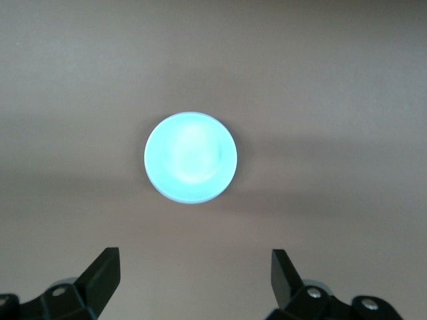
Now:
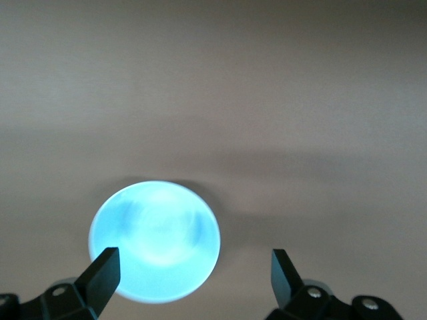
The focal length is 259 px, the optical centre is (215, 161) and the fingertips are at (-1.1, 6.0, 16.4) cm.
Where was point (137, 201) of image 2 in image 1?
[175, 132]
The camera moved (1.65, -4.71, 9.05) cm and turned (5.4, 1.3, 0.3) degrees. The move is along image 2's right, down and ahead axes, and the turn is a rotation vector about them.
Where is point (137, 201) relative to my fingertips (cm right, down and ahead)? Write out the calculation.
In image 1: (175, 132)
Lens distortion: small
Without the rotation = (175, 132) rotated by (-5.4, -1.3, -0.3) degrees = (169, 157)
Parallax in y = 157 − 201 = -44 px
Pixels from centre = 157 − 161 = -4 px
Depth = (focal length × move down − pixels from centre × move ahead) ÷ parallax = (259 × (-4.71) − (-4) × 9.05) ÷ (-44) = (-1219.89 − (-36.2)) ÷ (-44) = -1183.69 ÷ (-44) = 26.9 cm
Right of the camera = (x − centre x) × depth ÷ focal length = (137 − 215) × 26.9 ÷ 259 = -8.1 cm
Down from the camera = (y − centre y) × depth ÷ focal length = (201 − 161) × 26.9 ÷ 259 = 4.2 cm
From the fingertips = (right, down, depth) − fingertips = (-8.1, 4.2, 26.9) − (-1.1, 6.0, 16.4) = (-7.0, -1.8, 10.5) cm
Between the fingers? no
